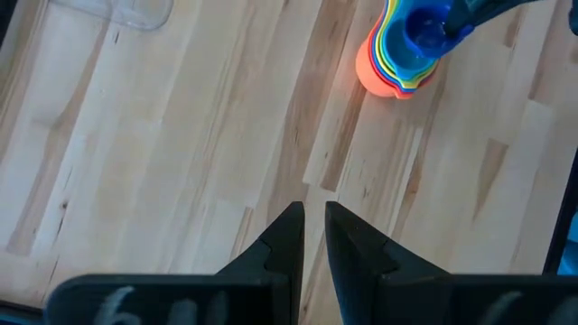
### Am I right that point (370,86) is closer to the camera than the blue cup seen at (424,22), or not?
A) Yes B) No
B) No

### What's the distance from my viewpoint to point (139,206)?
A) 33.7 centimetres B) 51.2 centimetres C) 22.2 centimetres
A) 33.7 centimetres

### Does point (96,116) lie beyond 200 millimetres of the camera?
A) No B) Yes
B) Yes

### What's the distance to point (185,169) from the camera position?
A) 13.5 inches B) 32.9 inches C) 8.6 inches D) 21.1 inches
A) 13.5 inches

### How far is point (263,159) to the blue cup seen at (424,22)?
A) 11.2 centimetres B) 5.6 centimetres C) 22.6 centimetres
C) 22.6 centimetres

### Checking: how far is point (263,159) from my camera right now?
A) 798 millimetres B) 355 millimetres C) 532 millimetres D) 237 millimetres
B) 355 millimetres

